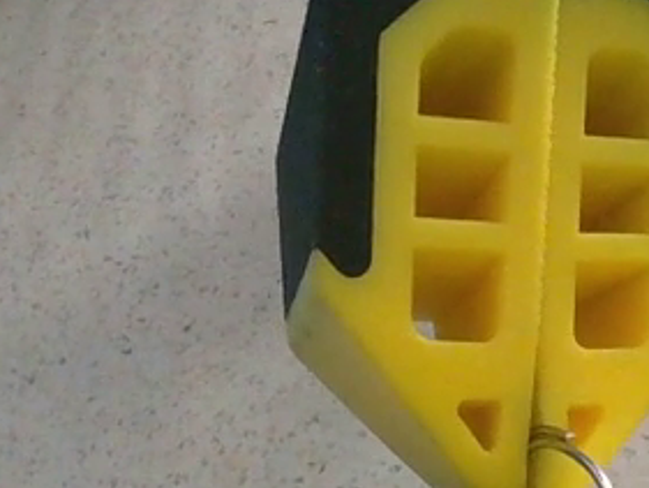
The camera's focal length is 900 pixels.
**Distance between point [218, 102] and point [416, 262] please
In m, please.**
0.410 m.

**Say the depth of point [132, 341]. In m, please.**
0.428 m.

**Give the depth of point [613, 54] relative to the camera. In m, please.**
0.097 m.

